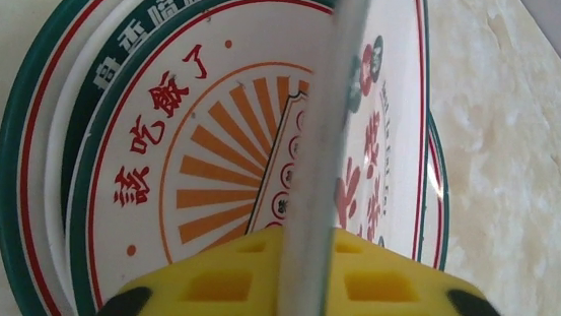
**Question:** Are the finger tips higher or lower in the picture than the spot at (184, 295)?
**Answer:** higher

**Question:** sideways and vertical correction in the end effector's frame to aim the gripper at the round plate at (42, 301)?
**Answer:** 7.2 centimeters left, then 2.7 centimeters down

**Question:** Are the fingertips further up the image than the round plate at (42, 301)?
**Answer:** yes

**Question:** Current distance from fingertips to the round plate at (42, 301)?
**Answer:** roughly 7.7 centimeters

